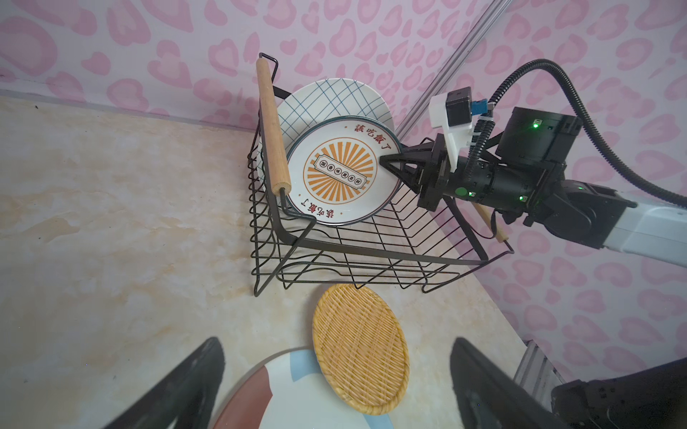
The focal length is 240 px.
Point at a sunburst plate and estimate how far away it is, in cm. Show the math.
Pixel: (340, 172)
Edge pixels: (343, 116), (343, 224)
Span in the image = 224 - 116 = 108 px
Actual span ≈ 18.5 cm
Distance from the camera = focal length × actual span / span in the image = 240 × 18.5 / 108 = 41.1 cm
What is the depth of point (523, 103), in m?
0.659
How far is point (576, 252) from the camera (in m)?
0.602
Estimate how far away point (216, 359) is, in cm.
9.0
